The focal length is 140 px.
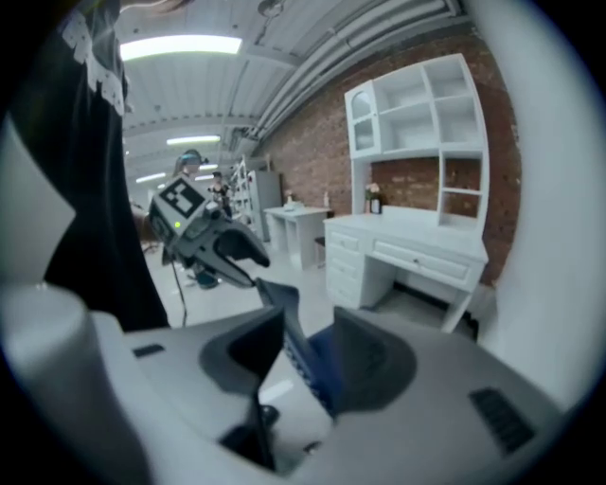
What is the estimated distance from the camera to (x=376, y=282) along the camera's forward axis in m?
1.060

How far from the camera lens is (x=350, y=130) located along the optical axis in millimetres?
1009

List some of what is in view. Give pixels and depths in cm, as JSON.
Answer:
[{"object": "kneehole", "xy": [417, 301], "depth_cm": 110.0}]

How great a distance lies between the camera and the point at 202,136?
1.994 meters

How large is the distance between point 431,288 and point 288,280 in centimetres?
147.7

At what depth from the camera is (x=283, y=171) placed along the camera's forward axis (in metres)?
2.625

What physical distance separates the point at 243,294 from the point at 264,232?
165.1 cm

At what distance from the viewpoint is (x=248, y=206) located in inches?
120.98

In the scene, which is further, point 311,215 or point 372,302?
point 311,215

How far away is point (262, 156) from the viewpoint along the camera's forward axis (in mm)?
3259

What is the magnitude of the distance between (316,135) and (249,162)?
181.4cm

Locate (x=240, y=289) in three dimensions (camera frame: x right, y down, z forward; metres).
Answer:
(-0.807, 0.568, 1.413)

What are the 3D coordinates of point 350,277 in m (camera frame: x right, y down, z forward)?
(0.283, 0.286, 1.000)

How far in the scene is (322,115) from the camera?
1518 mm

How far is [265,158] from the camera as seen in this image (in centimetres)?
306.9

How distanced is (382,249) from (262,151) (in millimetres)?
3767

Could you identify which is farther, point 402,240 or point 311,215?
point 311,215

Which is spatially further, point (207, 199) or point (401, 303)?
point (401, 303)
